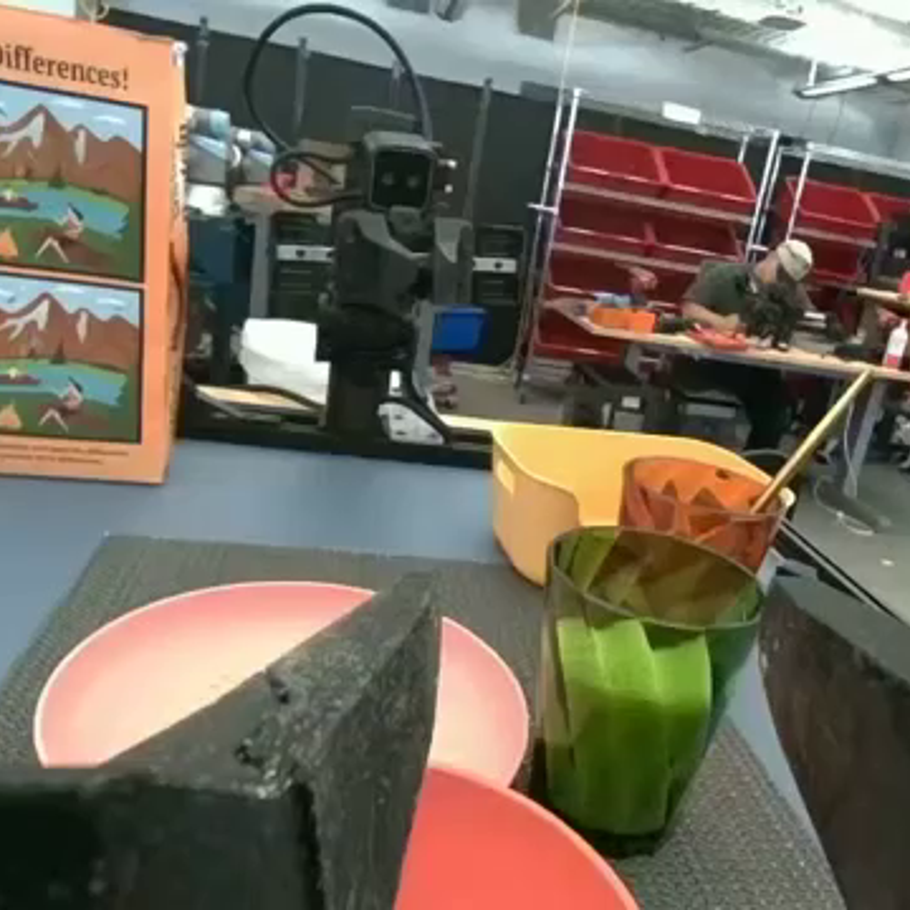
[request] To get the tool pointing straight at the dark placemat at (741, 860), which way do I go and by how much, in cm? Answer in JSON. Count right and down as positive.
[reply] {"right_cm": 8.2, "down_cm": 21.6}
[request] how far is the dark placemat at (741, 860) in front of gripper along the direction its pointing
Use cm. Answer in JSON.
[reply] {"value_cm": 15.9}
